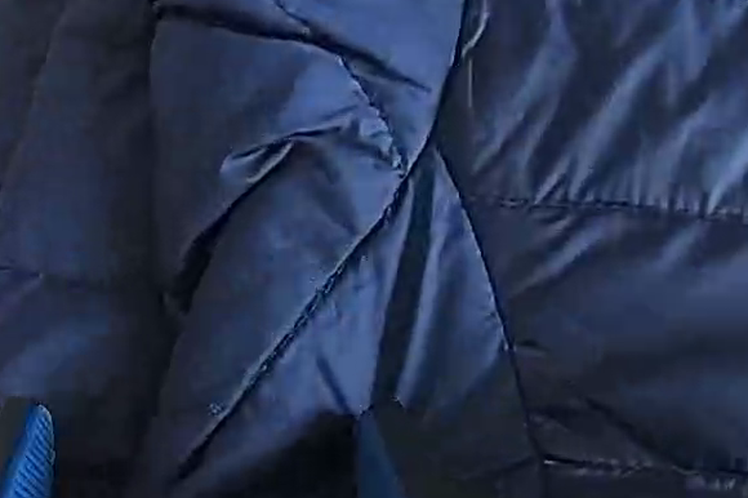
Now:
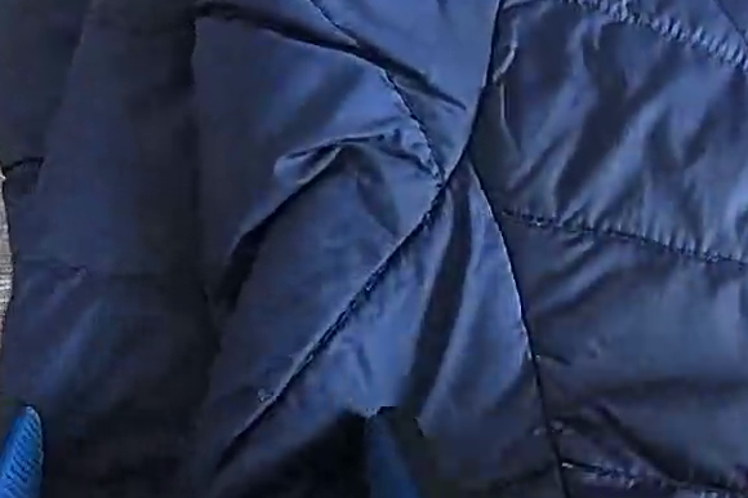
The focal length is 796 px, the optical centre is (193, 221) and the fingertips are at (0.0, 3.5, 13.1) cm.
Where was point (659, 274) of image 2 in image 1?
[654, 242]
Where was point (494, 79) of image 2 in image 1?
[462, 54]
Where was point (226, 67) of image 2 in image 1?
[179, 70]
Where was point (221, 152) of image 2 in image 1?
[174, 155]
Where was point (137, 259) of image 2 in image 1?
[96, 266]
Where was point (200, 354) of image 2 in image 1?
[155, 358]
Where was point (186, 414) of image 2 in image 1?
[132, 425]
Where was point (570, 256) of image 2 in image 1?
[549, 233]
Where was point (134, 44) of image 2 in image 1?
[103, 58]
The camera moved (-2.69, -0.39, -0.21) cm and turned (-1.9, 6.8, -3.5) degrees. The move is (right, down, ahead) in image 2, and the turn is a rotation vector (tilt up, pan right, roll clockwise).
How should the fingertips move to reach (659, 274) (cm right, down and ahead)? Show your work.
Same point in image 1: (654, 242)
Lens distortion: too large to triangulate
Depth ≈ 14.0 cm
Right of the camera ≈ 9.4 cm
Down from the camera ≈ 1.1 cm
Offset = (right, down, depth) − fingertips = (9.4, 1.1, 14.0) − (0.0, 3.5, 13.1) = (9.4, -2.4, 0.9) cm
Between the fingers? no
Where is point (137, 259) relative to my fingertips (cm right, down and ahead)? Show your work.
Same point in image 1: (96, 266)
Lens distortion: small
Without the rotation = (96, 266) rotated by (1.9, -6.8, 3.5) degrees = (-3, 231)
Shift in x = -3 − 137 = -140 px
Pixels from centre = -3 − 193 = -196 px
Depth = (focal length × move right − pixels from centre × move ahead) ÷ shift = (796 × (-2.69) − (-196) × (-0.21)) ÷ (-140) = (-2141.24 − 41.16) ÷ (-140) = -2182.4 ÷ (-140) = 15.6 cm
Right of the camera = (x − centre x) × depth ÷ focal length = (137 − 193) × 15.6 ÷ 796 = -1.1 cm
Down from the camera = (y − centre y) × depth ÷ focal length = (259 − 221) × 15.6 ÷ 796 = 0.7 cm
Offset = (right, down, depth) − fingertips = (-1.1, 0.7, 15.6) − (0.0, 3.5, 13.1) = (-1.1, -2.8, 2.5) cm
Between the fingers? no
